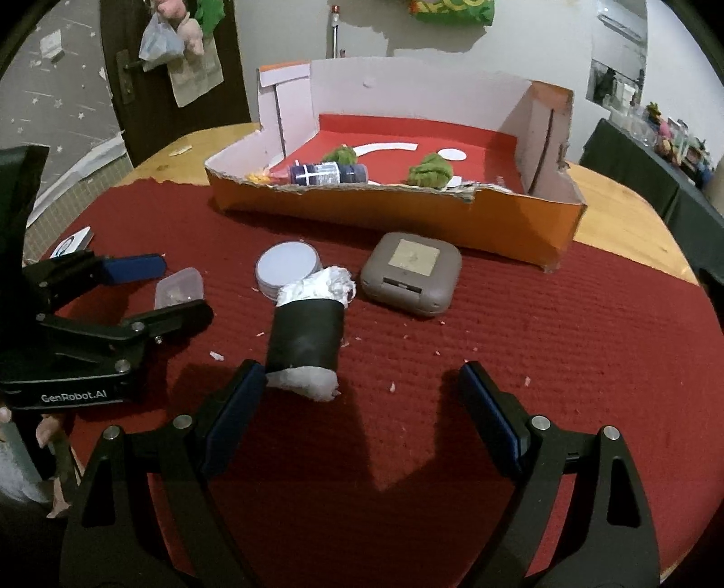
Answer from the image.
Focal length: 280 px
Between the point at (173, 331) and the point at (485, 169), which is further from where the shot was taken? Reply in plain English.
The point at (485, 169) is deeper.
How far away from the viewer does the point at (183, 205) sit? Reply in plain English.
Around 194 mm.
how far away is the point at (183, 205) from the point at (485, 169)
Reply in plain English.
approx 283 mm
